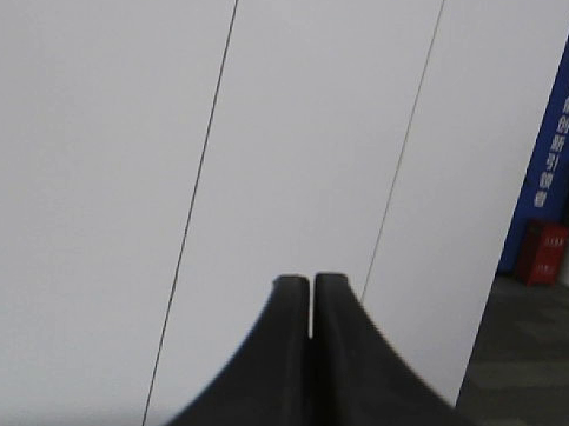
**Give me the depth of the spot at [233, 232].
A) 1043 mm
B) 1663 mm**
A) 1043 mm

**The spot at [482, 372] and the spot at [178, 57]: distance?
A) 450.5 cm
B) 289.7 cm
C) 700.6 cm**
B) 289.7 cm

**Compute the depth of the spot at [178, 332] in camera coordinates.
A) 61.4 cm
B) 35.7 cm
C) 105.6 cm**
C) 105.6 cm

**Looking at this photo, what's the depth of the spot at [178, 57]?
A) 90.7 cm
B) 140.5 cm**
A) 90.7 cm

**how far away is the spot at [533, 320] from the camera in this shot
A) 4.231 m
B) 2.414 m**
A) 4.231 m

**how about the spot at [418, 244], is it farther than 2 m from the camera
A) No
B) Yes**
A) No

